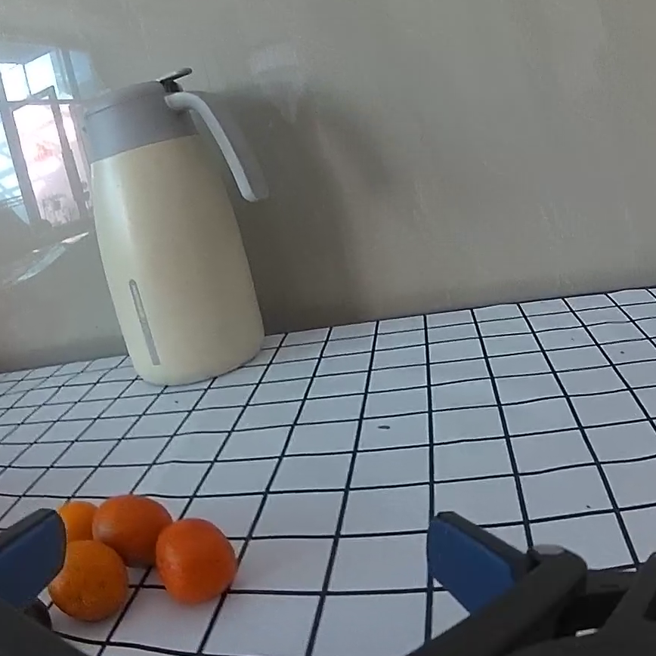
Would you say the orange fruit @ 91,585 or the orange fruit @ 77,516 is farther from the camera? The orange fruit @ 77,516
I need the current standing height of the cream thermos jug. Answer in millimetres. Around 254 mm
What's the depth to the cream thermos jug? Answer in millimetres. Around 470 mm
